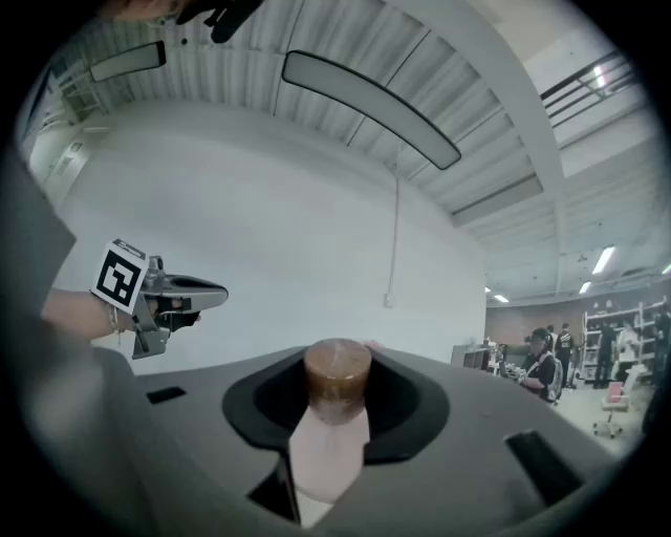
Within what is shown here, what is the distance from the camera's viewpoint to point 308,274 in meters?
0.913

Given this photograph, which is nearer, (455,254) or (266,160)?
(266,160)

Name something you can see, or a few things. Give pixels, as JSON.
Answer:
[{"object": "small bottle", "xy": [336, 383]}]

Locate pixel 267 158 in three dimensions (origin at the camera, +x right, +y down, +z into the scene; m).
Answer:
(-0.480, -0.756, 0.949)

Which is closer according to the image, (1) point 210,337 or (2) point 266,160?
(1) point 210,337

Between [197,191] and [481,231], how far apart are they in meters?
3.279

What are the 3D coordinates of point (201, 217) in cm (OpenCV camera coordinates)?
(-75.9, -27.1, 72.0)

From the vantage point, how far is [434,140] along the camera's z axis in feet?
2.412

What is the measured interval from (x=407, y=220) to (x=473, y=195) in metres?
1.006

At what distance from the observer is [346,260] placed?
40.54 inches

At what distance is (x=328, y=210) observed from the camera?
1.052 metres

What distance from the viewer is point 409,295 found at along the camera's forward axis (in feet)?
3.913

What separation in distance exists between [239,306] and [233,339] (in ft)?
0.568

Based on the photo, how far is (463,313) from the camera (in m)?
1.519

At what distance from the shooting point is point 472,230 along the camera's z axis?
1.946 meters

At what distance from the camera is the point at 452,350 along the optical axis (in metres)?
1.334

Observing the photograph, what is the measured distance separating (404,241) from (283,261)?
99.0 centimetres

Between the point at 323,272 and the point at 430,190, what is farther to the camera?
the point at 430,190
